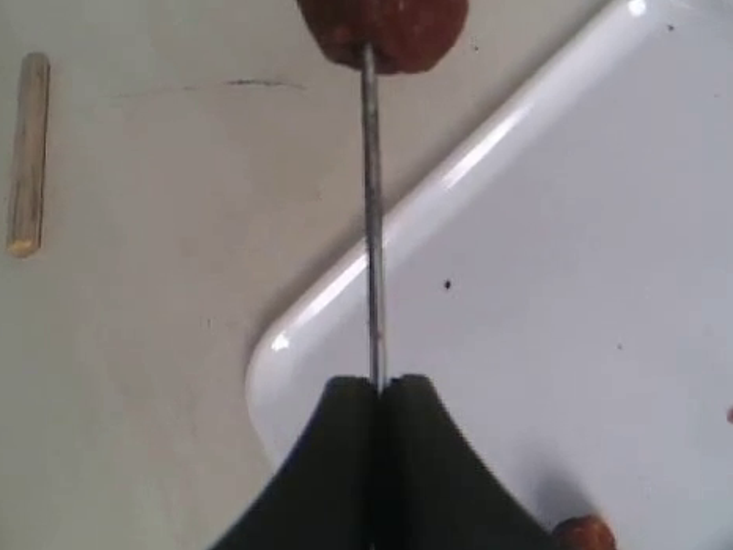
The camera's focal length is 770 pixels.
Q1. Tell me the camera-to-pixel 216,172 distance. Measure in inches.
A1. 16.8 inches.

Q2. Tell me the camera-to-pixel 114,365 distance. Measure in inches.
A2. 16.2 inches.

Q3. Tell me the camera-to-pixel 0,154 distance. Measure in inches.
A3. 22.2 inches.

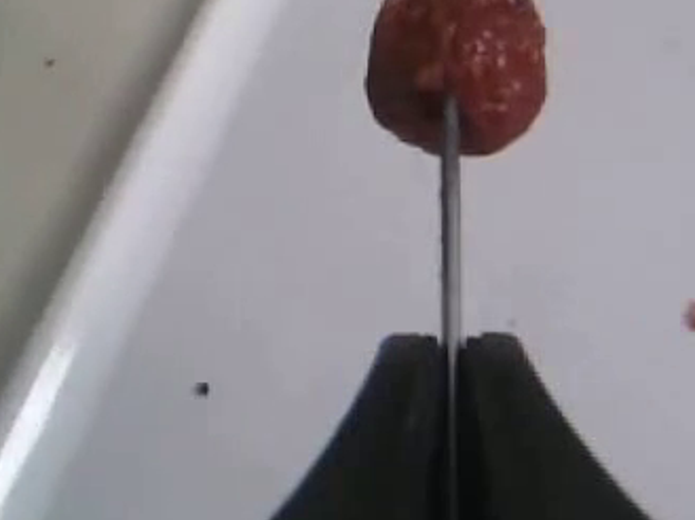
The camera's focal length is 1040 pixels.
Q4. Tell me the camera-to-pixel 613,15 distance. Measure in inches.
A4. 10.6 inches.

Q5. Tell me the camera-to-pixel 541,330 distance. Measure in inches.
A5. 9.3 inches.

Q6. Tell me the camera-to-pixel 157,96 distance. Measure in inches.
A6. 11.2 inches.

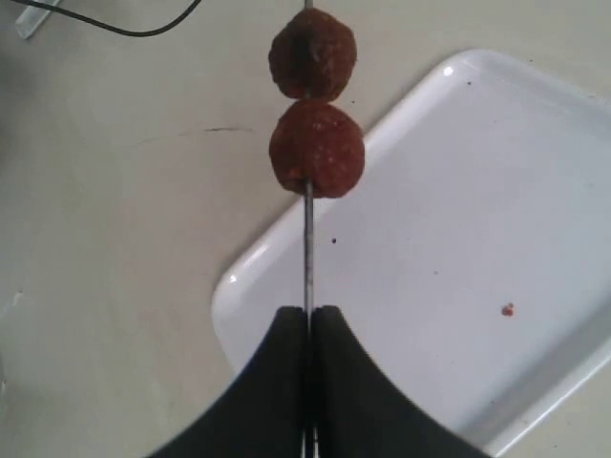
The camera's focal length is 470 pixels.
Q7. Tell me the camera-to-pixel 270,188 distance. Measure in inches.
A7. 14.7 inches.

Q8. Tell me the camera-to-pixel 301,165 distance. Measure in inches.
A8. 4.4 inches.

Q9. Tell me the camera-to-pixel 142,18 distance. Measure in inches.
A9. 26.9 inches.

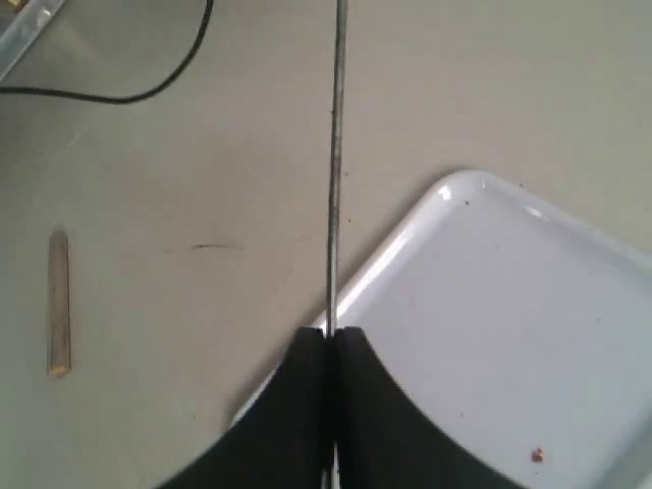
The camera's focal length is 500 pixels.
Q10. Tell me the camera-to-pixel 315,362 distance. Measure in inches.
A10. 3.8 inches.

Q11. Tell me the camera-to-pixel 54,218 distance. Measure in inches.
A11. 24.2 inches.

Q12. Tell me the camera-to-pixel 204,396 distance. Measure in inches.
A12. 14.9 inches.

